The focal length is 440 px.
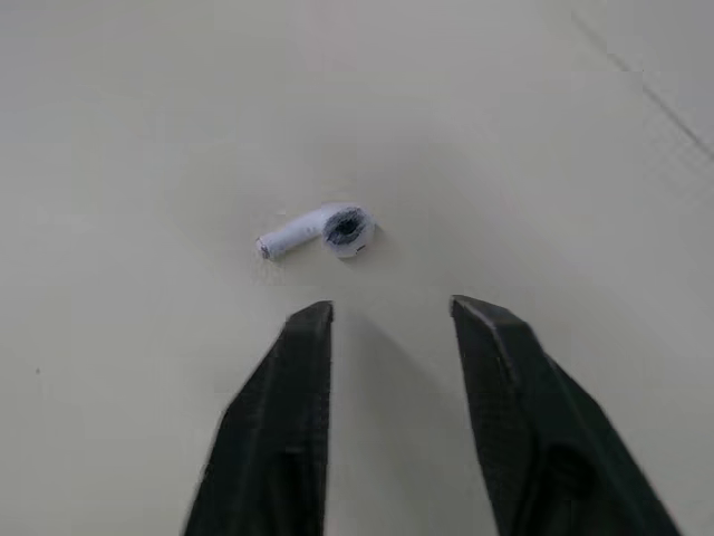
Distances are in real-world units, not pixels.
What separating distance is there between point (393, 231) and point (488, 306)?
3.8 cm

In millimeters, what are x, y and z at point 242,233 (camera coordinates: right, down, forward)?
(-30, -9, 115)

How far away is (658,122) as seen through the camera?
0.466 ft

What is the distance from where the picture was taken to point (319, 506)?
69 mm

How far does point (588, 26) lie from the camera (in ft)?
0.471

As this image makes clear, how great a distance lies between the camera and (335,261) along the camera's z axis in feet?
0.379

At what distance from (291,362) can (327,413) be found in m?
0.014

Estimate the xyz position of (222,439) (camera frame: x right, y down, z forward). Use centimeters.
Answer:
(-2.0, 2.5, 6.3)

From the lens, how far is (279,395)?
6.7cm

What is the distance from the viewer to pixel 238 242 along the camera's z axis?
0.114m

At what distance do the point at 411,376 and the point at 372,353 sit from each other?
0.44 inches

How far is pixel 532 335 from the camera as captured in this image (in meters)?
0.074

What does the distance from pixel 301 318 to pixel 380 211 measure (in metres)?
0.046

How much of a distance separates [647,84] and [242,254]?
0.143 meters

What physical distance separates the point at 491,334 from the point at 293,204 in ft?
0.213

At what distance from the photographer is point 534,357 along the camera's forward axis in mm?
69

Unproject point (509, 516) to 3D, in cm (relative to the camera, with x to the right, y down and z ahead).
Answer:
(2.4, 3.9, 6.8)

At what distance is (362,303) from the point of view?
0.373 feet
